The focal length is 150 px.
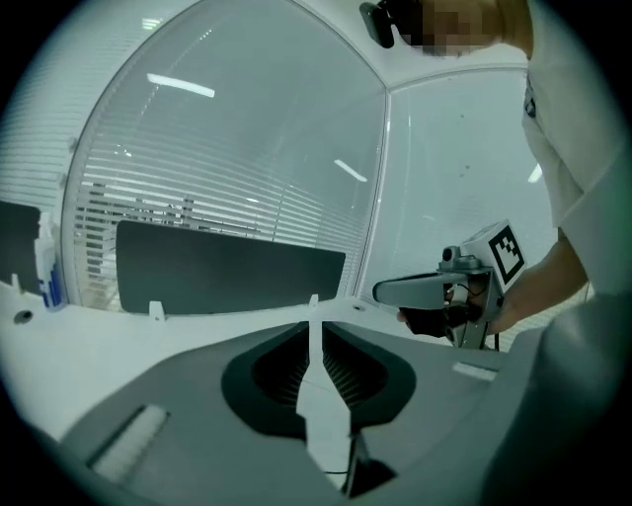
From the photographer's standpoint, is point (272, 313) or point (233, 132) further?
point (272, 313)

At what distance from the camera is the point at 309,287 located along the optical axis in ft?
1.993

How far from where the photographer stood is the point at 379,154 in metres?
0.817

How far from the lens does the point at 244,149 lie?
38.3 centimetres

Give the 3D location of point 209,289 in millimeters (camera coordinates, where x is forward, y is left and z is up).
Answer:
(364, 302, -108)

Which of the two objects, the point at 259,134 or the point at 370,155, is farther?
the point at 370,155

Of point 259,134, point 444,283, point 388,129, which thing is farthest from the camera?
point 388,129

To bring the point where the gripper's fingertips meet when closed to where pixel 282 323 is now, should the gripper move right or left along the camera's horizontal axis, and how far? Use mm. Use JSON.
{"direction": "left", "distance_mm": 118}

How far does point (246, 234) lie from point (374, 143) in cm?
91.0

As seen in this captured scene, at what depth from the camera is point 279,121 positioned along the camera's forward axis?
1.393 ft

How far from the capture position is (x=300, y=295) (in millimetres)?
586

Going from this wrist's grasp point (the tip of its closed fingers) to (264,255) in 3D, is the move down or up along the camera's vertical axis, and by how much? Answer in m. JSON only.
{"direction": "up", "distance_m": 0.039}

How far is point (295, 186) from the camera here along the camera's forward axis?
52.7 cm

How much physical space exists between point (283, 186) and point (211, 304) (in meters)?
0.452

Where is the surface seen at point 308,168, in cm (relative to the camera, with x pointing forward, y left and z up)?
(54.4, 3.0, 32.6)

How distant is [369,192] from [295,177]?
501 millimetres

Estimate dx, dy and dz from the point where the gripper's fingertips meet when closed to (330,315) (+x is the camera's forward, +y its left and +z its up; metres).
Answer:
(0.473, -0.050, -0.214)

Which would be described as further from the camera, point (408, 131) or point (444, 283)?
point (408, 131)

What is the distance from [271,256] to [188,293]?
26.8 cm

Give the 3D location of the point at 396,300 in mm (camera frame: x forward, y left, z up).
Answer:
(129, -77, -48)

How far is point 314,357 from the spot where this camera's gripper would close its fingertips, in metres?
0.319

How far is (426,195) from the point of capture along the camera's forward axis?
65.5 cm

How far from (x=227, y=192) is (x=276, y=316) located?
1.419 feet

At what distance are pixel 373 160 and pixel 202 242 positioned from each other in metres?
0.952

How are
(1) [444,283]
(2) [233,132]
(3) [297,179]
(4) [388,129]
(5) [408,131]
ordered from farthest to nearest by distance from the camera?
1. (4) [388,129]
2. (5) [408,131]
3. (3) [297,179]
4. (2) [233,132]
5. (1) [444,283]

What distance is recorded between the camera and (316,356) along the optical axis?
34.3 centimetres

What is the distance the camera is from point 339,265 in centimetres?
70.1
